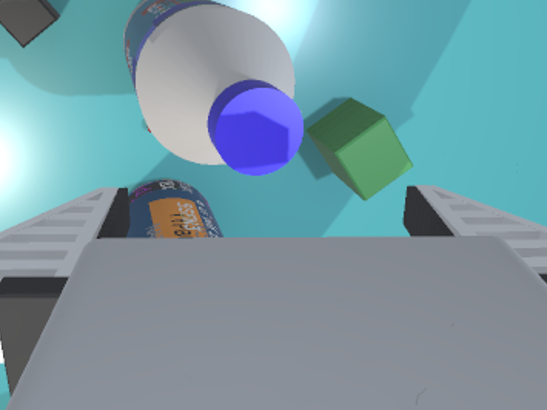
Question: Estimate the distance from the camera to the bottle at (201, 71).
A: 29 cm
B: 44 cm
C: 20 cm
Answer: C: 20 cm

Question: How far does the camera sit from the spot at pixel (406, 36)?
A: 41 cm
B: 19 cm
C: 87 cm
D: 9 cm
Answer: A: 41 cm

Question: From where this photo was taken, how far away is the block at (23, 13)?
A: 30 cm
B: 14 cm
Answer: A: 30 cm

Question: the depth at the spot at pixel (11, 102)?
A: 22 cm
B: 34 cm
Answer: B: 34 cm

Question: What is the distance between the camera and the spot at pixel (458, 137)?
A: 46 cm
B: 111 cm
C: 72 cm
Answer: A: 46 cm

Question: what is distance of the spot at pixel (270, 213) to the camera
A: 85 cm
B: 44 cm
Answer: B: 44 cm

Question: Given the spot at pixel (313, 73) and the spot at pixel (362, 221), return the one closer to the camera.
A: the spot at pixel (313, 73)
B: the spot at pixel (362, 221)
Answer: A: the spot at pixel (313, 73)

